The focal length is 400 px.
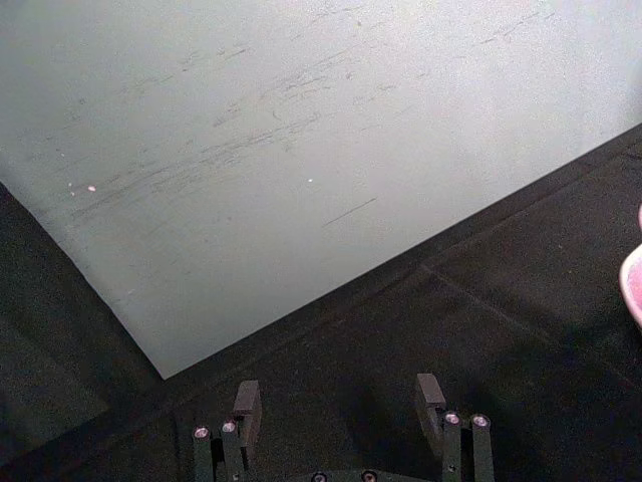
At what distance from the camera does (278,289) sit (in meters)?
0.766

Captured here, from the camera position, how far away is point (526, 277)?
35.6cm

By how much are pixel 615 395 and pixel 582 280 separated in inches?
4.43

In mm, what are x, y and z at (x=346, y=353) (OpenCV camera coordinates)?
(21, 107, 354)

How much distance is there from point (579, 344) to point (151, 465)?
0.348 m

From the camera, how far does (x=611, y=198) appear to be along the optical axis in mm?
409

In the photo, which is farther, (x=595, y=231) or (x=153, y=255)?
(x=153, y=255)

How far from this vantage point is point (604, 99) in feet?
2.960

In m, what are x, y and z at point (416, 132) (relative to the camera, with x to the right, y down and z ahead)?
(0.183, -0.199, 0.766)

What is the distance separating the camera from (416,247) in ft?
1.507

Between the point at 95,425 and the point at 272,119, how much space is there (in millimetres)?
495

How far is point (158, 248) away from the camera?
67.0 cm

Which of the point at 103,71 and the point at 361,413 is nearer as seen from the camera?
the point at 361,413

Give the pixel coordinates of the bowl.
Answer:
(632, 286)

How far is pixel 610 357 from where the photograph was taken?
0.864 feet

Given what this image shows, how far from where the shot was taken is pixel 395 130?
0.749 metres

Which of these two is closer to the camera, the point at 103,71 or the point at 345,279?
the point at 103,71

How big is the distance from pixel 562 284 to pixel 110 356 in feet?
2.089
